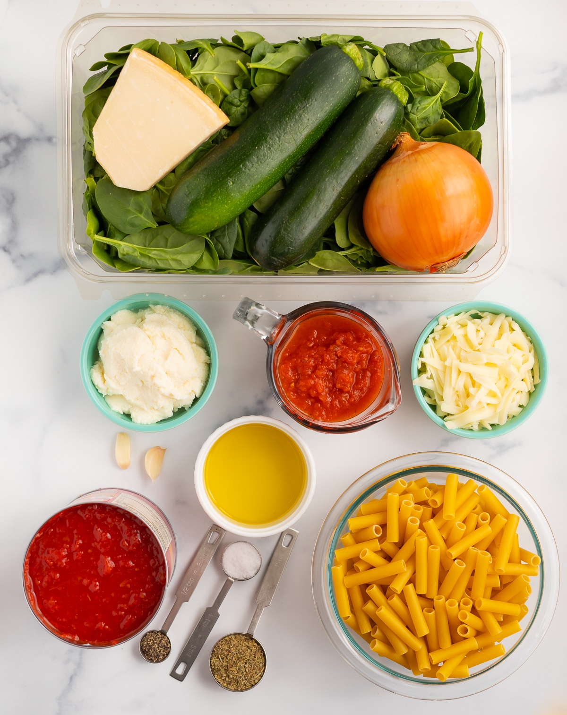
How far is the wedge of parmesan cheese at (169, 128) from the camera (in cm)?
75.8
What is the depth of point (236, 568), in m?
0.82
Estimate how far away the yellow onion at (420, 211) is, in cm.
76.9
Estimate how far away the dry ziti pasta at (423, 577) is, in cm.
76.8
